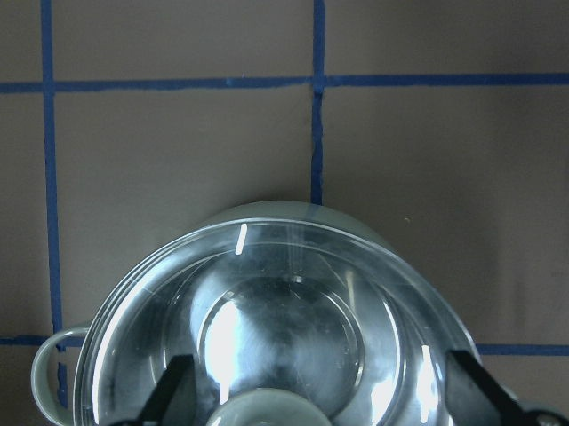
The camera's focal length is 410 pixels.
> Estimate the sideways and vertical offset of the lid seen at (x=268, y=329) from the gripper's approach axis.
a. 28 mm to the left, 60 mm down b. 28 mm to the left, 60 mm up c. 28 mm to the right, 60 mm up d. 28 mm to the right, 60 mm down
a. 28 mm to the left, 60 mm down
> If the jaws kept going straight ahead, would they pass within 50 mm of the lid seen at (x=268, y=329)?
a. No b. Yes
a. No
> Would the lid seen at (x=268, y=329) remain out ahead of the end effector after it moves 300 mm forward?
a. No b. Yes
a. No
